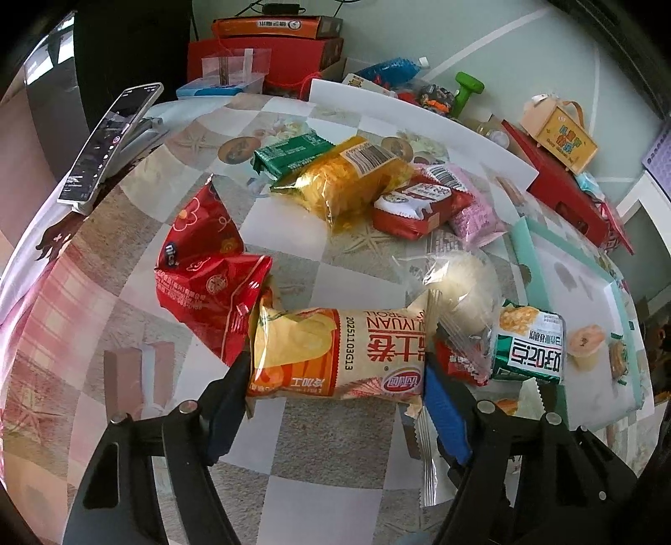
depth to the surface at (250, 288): 3.9 in
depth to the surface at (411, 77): 16.3 in
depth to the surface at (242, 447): 4.3 in
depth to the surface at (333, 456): 4.5 in
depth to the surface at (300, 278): 6.4 in
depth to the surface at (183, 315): 3.9 in
